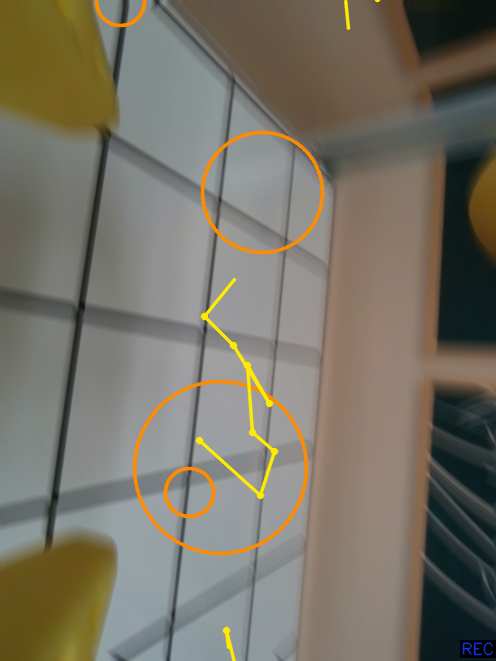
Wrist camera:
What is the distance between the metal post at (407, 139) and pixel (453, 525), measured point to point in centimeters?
~40.6 cm
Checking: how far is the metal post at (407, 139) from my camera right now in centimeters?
~44.9 cm
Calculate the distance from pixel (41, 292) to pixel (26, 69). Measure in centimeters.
~14.2 cm
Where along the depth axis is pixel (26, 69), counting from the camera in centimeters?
~7.3 cm
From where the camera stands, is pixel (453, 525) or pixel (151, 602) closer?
pixel (151, 602)
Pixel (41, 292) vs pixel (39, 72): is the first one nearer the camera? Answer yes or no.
no
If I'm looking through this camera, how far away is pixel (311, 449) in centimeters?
~44.7 cm
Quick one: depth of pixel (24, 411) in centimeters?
~19.3 cm
